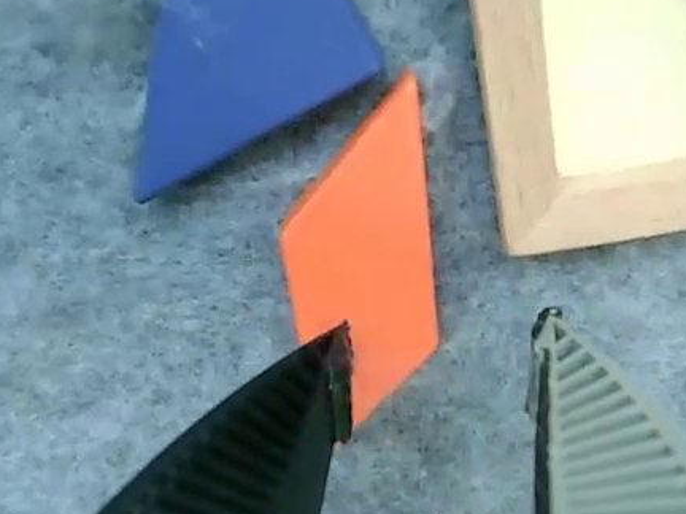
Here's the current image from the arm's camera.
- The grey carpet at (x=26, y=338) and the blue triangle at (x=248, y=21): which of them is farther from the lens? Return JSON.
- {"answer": "grey carpet"}
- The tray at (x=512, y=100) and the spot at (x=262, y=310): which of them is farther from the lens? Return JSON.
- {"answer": "spot at (x=262, y=310)"}
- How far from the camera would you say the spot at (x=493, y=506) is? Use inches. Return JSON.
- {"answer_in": 6.1}
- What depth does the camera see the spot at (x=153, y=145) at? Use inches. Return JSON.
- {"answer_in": 4.5}
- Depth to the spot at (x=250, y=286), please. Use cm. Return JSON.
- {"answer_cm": 13.6}
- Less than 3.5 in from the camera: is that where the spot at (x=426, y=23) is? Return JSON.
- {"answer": false}
